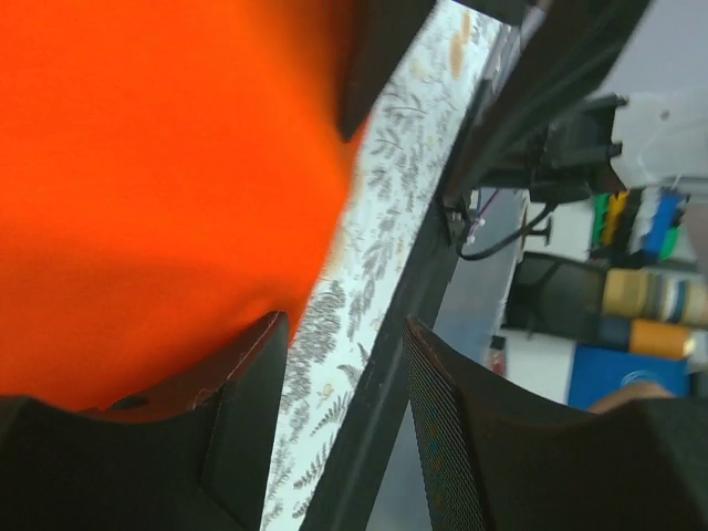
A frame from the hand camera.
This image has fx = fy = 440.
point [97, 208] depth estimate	0.12 m.
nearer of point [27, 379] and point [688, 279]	Point [27, 379].
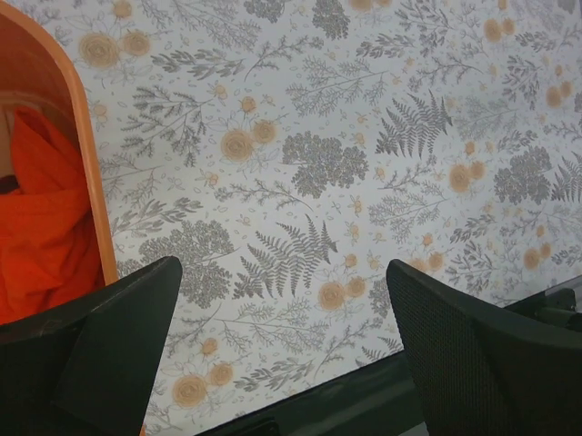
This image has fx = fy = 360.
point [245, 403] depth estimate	0.45 m.
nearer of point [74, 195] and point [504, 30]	Point [74, 195].
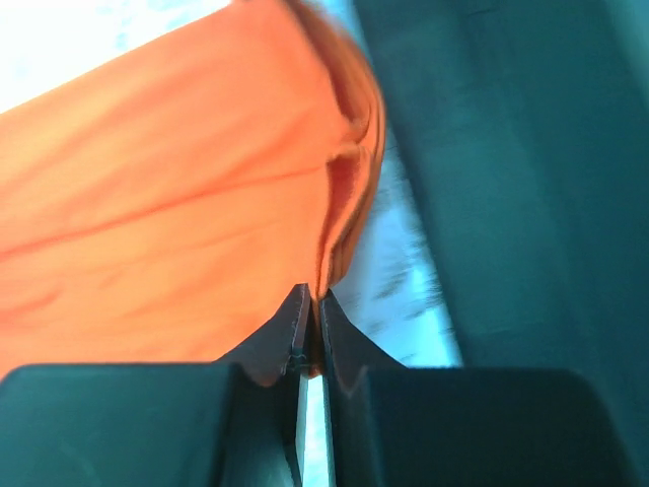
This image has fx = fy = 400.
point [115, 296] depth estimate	0.26 m.
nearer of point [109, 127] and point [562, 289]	Point [562, 289].
